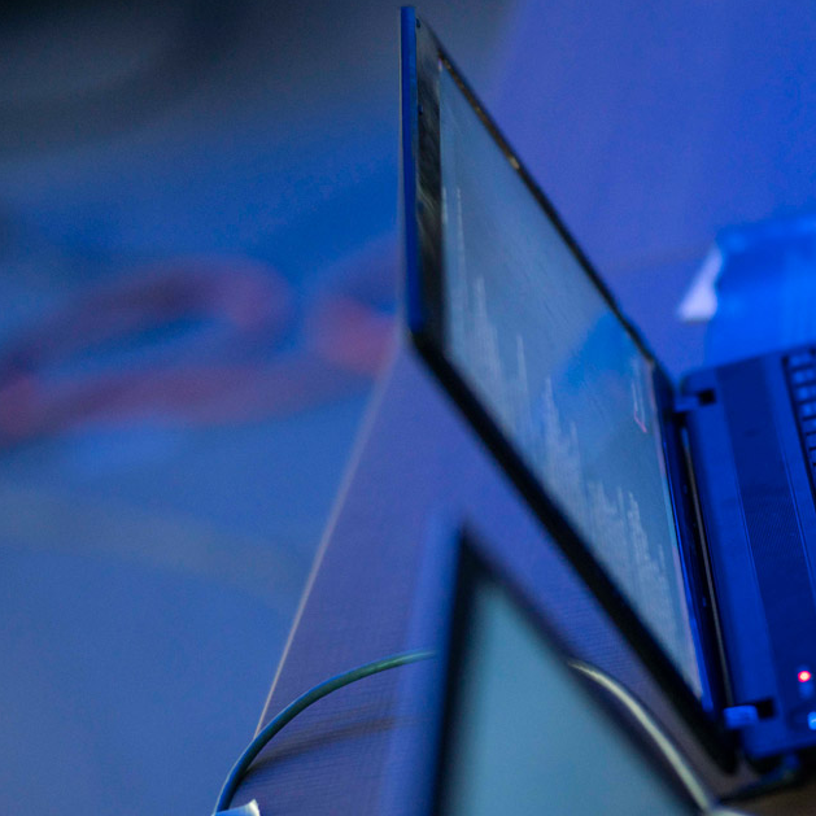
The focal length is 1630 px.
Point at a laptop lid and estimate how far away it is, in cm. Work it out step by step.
Location: (553, 376)
Opposite edges: (404, 16), (727, 763)
Size in the image = sqrt((727 - 404)**2 + (763 - 16)**2) = 814 px
True size ~ 33.1 cm
Depth = focal length * true size / size in the image = 1630 * 33.1 / 814 = 66.3 cm
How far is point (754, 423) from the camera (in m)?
0.790
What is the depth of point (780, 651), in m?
0.676
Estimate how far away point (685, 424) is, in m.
0.807
